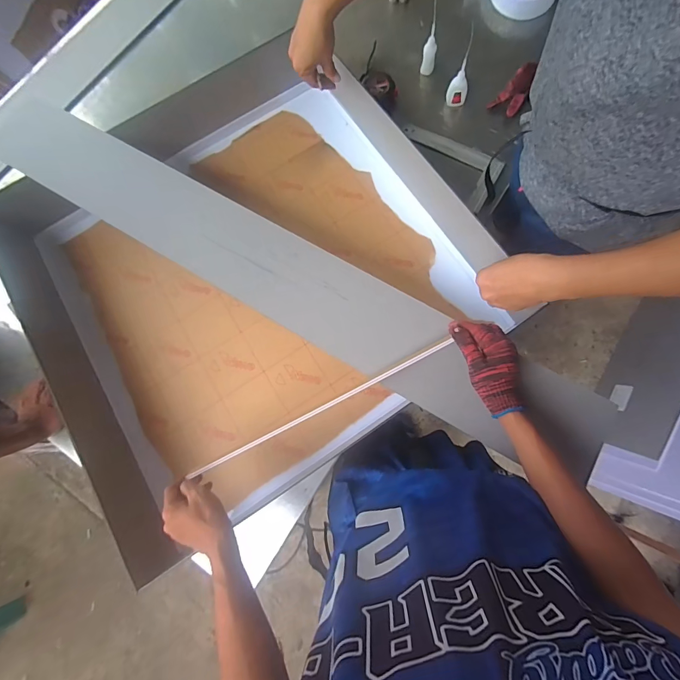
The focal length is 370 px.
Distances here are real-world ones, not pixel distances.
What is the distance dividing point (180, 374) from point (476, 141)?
2.735ft

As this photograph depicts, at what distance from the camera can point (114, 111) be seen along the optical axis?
0.958 m

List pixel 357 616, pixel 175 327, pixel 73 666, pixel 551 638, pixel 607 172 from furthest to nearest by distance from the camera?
pixel 73 666 > pixel 175 327 > pixel 607 172 > pixel 357 616 > pixel 551 638

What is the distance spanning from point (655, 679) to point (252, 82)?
3.621 feet

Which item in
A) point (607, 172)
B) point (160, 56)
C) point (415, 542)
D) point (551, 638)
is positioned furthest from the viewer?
point (160, 56)

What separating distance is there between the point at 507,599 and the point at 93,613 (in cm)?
160.8

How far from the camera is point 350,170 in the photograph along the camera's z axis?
82.4cm

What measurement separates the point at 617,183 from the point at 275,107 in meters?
0.755

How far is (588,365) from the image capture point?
4.513 feet

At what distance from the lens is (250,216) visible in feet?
2.184

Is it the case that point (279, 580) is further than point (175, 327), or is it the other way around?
point (279, 580)

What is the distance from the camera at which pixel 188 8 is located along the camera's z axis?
984mm

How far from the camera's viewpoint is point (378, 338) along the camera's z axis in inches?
24.10

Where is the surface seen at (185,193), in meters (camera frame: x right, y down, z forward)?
(-0.284, -0.276, 0.692)

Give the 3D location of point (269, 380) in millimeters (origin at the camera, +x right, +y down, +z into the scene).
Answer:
(-140, 78, 764)

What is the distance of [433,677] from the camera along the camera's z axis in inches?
9.25

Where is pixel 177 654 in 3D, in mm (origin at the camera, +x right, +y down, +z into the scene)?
(-539, 1044, 1336)

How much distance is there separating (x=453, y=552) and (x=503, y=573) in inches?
1.65

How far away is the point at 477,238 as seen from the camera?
65.2 cm

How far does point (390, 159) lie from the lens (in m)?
0.769

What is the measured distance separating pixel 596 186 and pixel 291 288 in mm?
505

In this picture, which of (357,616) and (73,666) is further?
(73,666)

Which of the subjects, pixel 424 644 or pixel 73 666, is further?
pixel 73 666
